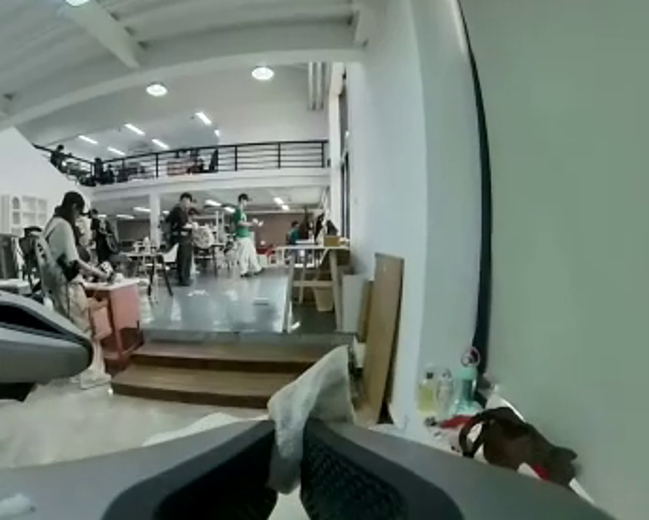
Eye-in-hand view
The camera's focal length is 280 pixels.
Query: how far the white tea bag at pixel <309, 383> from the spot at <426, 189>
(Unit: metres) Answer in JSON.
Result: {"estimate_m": 1.166}
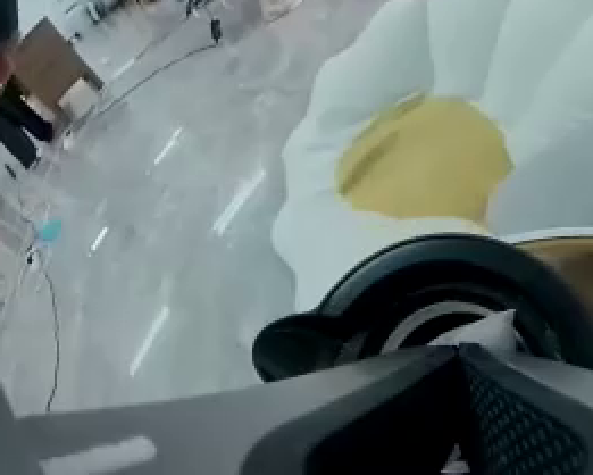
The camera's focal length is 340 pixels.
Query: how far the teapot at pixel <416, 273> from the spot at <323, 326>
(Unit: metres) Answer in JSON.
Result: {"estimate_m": 0.044}
